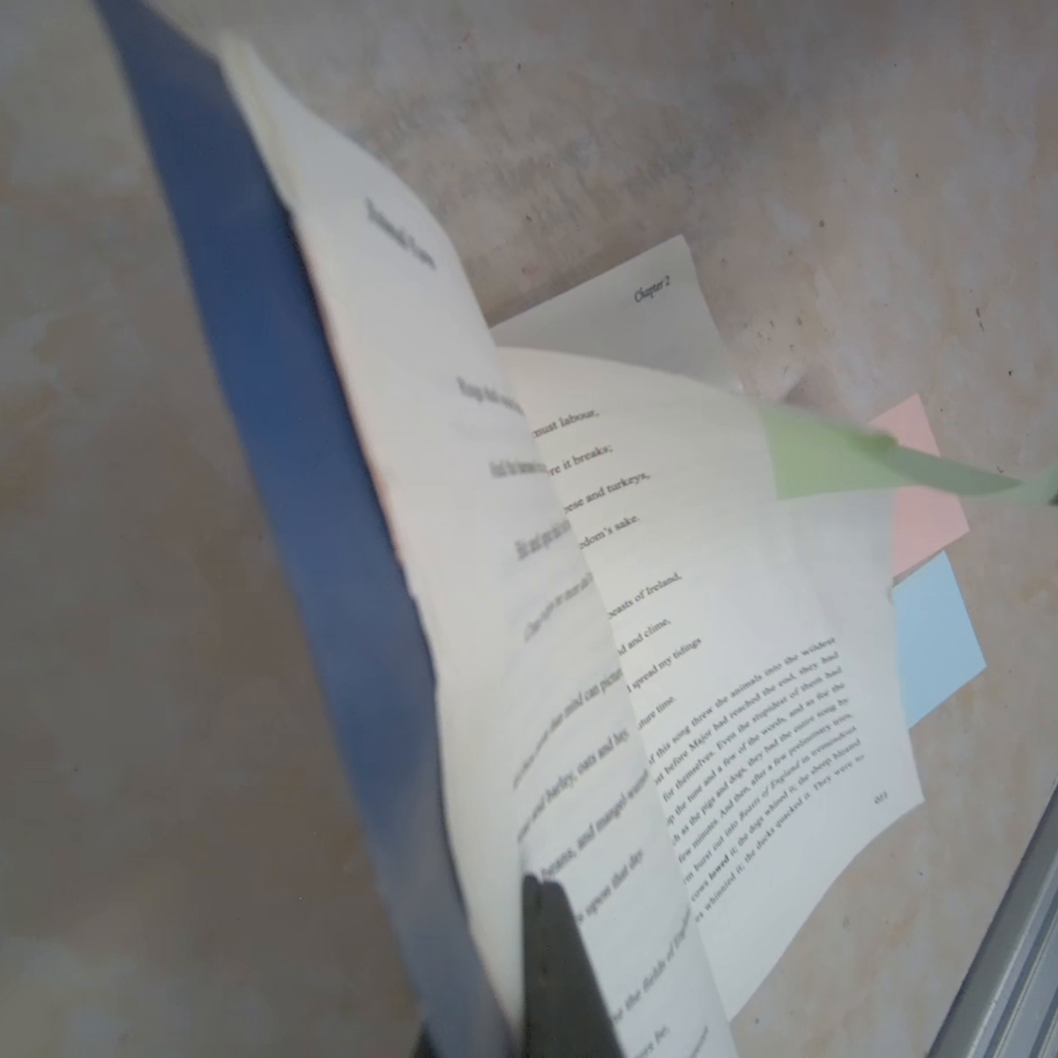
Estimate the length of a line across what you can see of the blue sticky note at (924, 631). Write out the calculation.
Actual span ≈ 5.3 cm
Edges: (906, 578), (948, 698)
Span in pixels = √((948 - 906)² + (698 - 578)²) = 127 px
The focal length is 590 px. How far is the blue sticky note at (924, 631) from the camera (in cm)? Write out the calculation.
Distance from the camera = focal length × actual span / span in pixels = 590 × 5.3 / 127 = 24.6 cm
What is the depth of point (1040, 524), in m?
0.289
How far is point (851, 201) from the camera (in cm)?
24.4
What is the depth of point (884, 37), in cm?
26.2
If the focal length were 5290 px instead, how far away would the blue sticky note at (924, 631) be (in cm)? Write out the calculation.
Distance from the camera = focal length × actual span / span in pixels = 5290 × 5.3 / 127 = 220.8 cm
